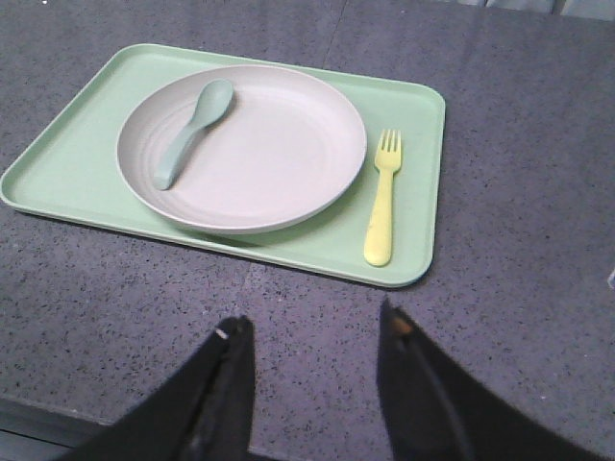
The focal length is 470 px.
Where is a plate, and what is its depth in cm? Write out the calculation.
Location: (284, 153)
Edge pixels: (117, 149), (365, 149)
Size in pixels = 365 − 117 = 248 px
Physical size ≈ 22.1 cm
Distance from the camera = focal length × physical size / size in pixels = 470 × 22.1 / 248 = 41.9 cm
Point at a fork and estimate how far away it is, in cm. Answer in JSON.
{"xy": [379, 237], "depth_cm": 38.3}
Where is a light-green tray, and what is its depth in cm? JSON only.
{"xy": [64, 178], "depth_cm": 43.5}
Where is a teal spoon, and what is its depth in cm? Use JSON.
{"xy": [216, 95], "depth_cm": 48.9}
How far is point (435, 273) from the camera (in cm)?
37.5
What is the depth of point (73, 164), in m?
0.45
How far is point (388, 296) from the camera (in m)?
0.36
